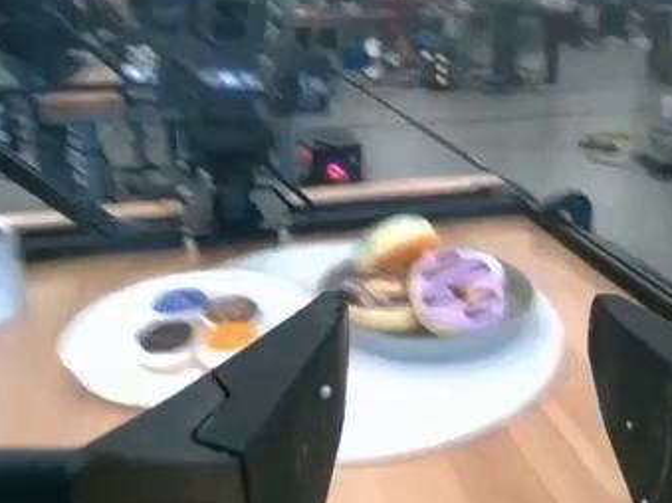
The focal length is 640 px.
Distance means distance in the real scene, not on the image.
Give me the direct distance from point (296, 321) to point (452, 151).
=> 4.30 m
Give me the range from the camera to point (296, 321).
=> 0.10 m
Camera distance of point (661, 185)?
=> 3.62 m
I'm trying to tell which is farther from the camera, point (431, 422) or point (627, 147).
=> Point (627, 147)
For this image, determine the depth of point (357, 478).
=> 0.40 m
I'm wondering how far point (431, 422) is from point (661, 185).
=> 3.72 m
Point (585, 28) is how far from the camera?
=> 4.84 m
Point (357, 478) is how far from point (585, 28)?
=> 5.22 m
